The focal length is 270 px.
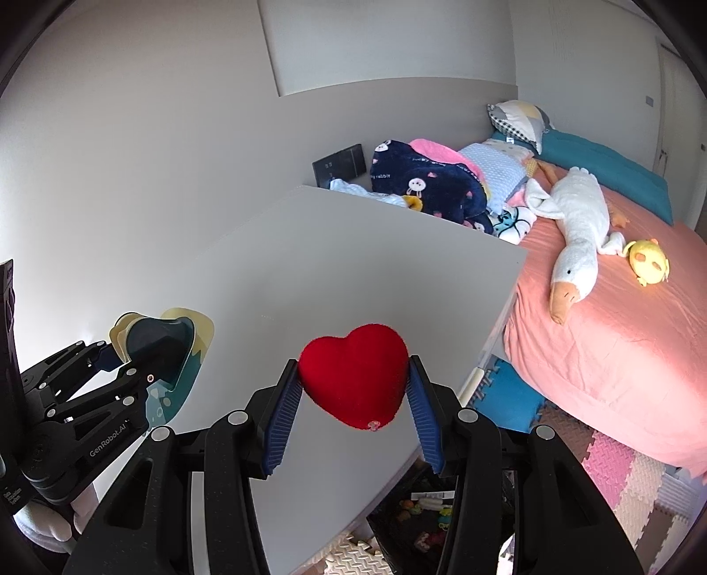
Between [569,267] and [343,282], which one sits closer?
[343,282]

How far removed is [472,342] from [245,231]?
1.375 ft

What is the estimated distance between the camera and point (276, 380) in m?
0.25

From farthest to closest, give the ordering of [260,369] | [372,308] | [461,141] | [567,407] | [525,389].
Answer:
[461,141]
[525,389]
[567,407]
[372,308]
[260,369]

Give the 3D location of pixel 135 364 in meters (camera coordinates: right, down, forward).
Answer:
(-0.124, 0.038, 0.114)

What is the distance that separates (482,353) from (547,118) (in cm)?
209.7

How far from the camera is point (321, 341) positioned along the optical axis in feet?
0.37

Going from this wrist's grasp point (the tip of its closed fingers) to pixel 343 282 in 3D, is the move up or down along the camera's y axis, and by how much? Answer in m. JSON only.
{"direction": "up", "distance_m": 0.055}

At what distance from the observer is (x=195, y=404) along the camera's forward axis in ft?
0.77

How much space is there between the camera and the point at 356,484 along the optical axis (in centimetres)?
17.2

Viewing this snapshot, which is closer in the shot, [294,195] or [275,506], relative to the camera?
[275,506]

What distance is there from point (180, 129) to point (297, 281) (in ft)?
1.14

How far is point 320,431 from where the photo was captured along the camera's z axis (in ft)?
0.68

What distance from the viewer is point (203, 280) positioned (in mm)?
383

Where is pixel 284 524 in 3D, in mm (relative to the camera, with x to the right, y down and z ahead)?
(-54, 177, 152)

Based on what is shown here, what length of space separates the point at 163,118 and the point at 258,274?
1.077 feet

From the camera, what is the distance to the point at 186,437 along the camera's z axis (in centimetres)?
6.8

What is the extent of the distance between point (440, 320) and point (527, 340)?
24.82 inches

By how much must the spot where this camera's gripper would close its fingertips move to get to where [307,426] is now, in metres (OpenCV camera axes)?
(-0.040, 0.074, 0.083)

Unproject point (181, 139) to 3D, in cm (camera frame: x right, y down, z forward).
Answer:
(-29.5, -27.1, 33.9)

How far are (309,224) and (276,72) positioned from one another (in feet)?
1.14

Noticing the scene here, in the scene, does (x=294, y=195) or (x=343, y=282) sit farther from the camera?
(x=294, y=195)

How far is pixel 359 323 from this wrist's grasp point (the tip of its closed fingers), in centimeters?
15.3

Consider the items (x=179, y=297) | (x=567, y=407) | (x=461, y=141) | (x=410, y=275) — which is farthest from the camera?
(x=461, y=141)

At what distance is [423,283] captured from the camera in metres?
0.31

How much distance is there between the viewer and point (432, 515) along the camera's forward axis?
1.976 ft

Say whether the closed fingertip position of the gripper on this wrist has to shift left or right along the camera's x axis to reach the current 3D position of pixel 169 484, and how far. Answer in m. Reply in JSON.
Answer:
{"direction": "left", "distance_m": 0.049}
